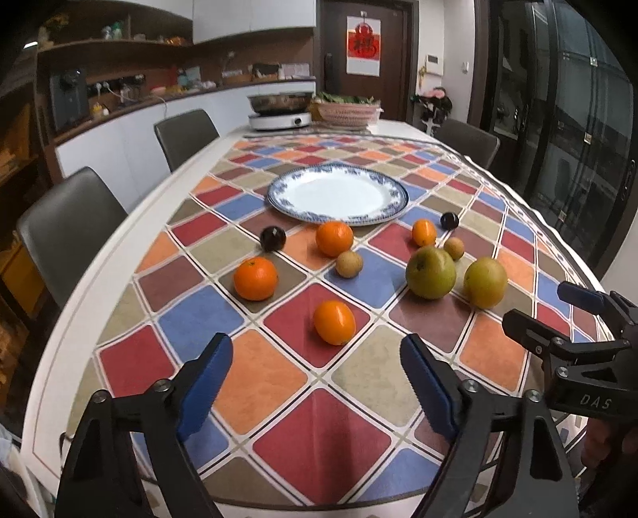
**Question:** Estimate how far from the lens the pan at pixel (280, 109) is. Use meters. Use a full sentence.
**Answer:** The camera sees the pan at pixel (280, 109) at a depth of 0.742 m.

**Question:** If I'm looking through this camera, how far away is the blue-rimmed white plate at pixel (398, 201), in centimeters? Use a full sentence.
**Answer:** The blue-rimmed white plate at pixel (398, 201) lies at roughly 34.0 cm from the camera.

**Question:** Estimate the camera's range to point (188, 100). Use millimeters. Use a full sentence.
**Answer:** The camera is separated from point (188, 100) by 1208 mm.

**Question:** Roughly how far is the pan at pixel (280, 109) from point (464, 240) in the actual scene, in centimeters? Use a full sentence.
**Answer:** In the real scene, the pan at pixel (280, 109) and point (464, 240) are separated by 77.9 cm, point to point.

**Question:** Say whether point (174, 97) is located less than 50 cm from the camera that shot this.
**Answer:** no

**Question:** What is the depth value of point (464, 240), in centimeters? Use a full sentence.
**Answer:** The depth of point (464, 240) is 29.2 cm.

